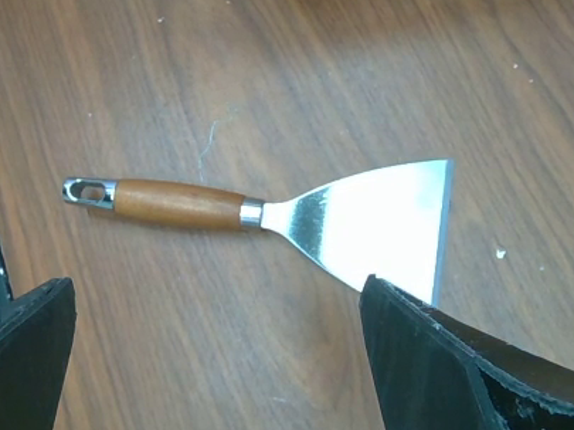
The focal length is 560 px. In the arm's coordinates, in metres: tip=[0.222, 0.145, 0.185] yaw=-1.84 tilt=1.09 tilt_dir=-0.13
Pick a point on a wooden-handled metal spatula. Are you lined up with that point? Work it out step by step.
Wooden-handled metal spatula: at (362, 224)
Going straight down, the gripper lands at: (297, 313)
Error right in the image ≈ 0.037 m
Error up in the image ≈ 0.049 m
Image right, in the arm's axes = (cos(yaw), sin(yaw)) = (cos(-1.84), sin(-1.84)) = (-0.266, -0.964)
Image up, in the arm's axes = (-sin(yaw), cos(yaw)) = (0.964, -0.266)
Move = error right × image right + error up × image up = 0.037 × (-0.266, -0.964) + 0.049 × (0.964, -0.266) = (0.037, -0.049) m
Goal = tip + move = (0.222, 0.145) + (0.037, -0.049) = (0.259, 0.096) m
Length of the move = √(0.037² + (-0.049)²) = 0.061 m
Lined up (within 0.02 m)? 0.061 ≥ 0.02, so no
